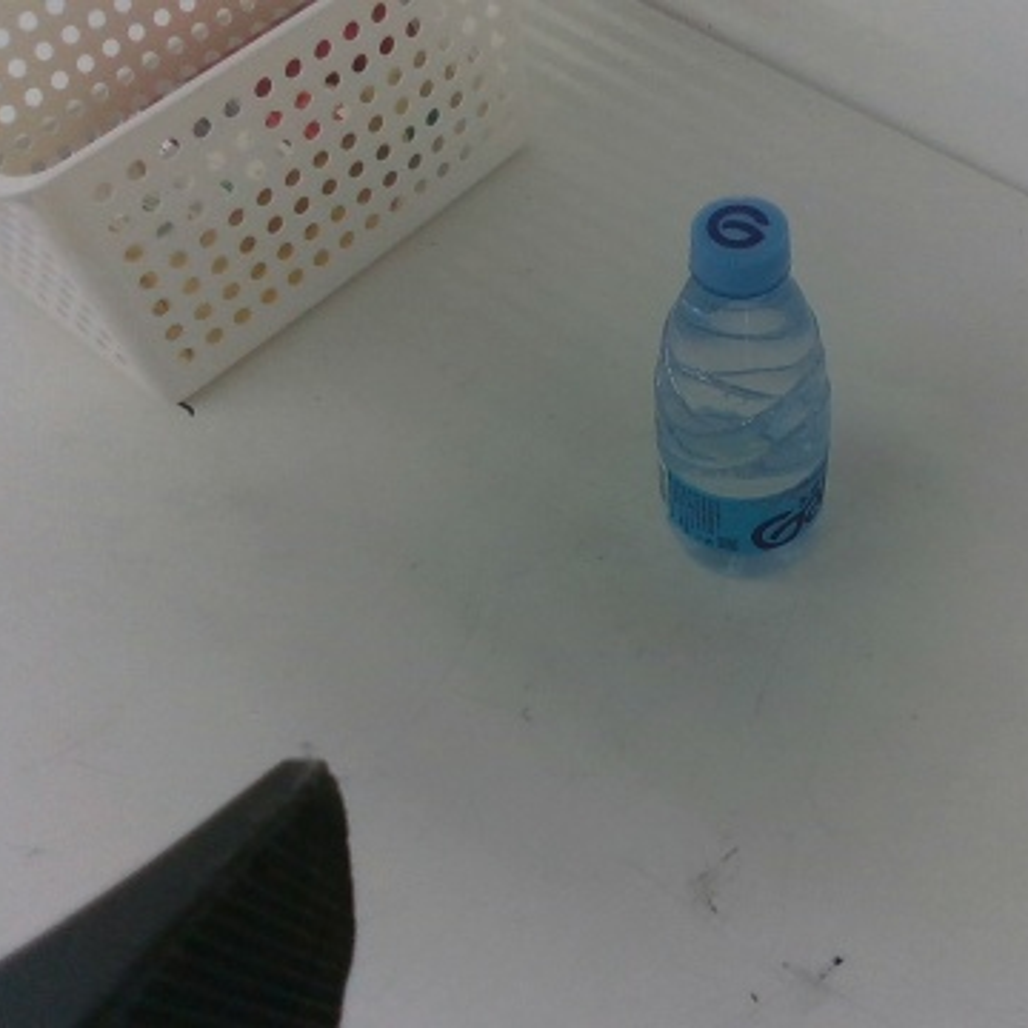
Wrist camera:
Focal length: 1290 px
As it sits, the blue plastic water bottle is 6.8 inches tall.
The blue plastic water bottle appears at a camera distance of 17.3 inches.
